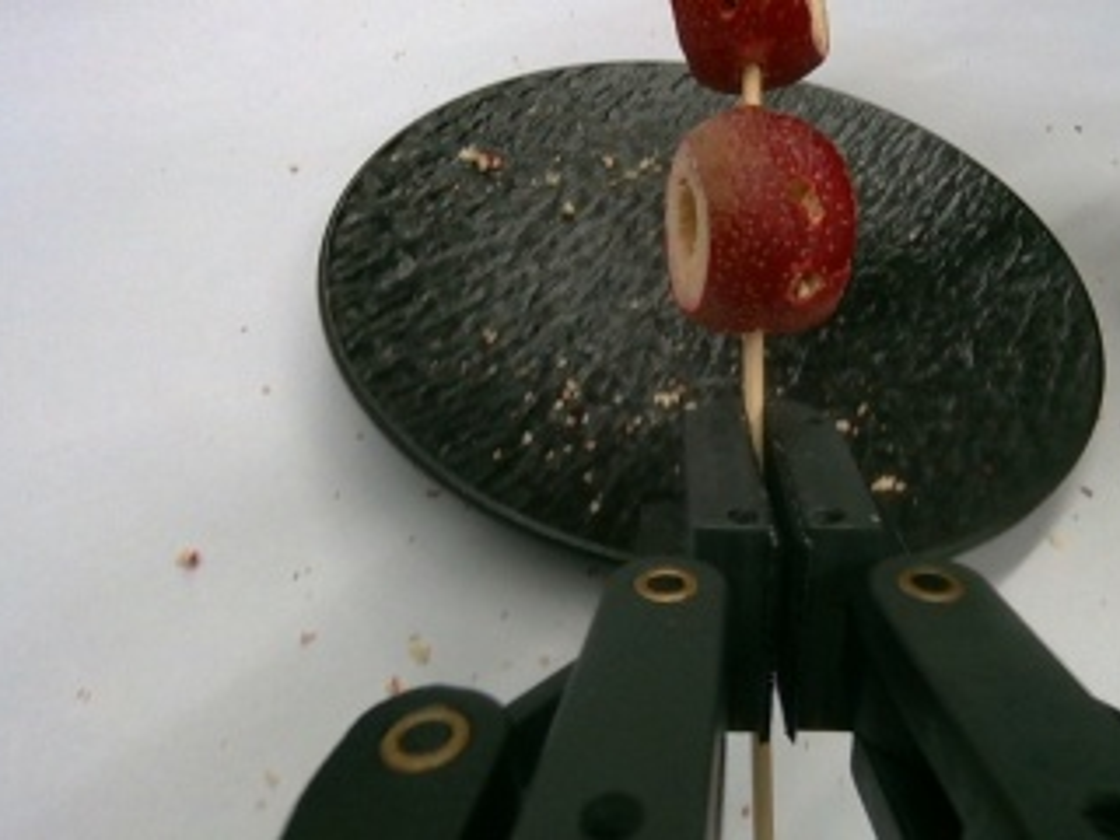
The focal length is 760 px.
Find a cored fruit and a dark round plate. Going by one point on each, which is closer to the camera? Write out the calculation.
Cored fruit: pixel (761, 201), depth ≈ 8.2 cm
Dark round plate: pixel (530, 365), depth ≈ 18.7 cm
Compare the depths: 8.2 < 18.7
Closer: cored fruit
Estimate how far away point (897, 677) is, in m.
0.06
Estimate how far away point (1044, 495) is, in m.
0.17
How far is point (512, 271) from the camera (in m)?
0.21
